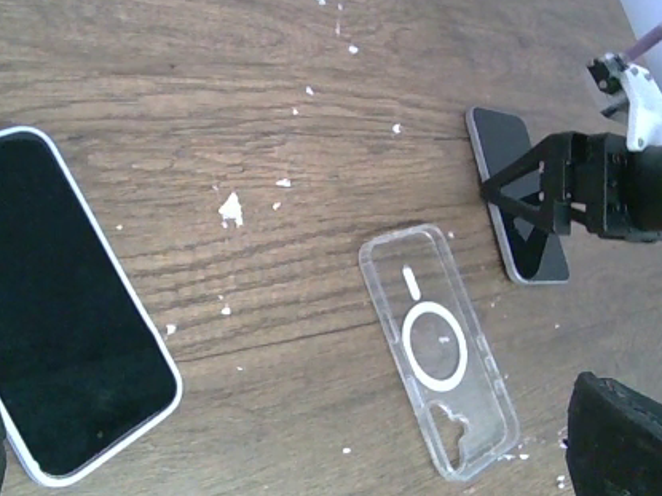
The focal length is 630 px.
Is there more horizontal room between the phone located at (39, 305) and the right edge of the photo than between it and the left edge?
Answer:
yes
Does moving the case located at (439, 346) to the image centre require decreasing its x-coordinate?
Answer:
yes
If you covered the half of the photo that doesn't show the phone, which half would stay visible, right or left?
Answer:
left
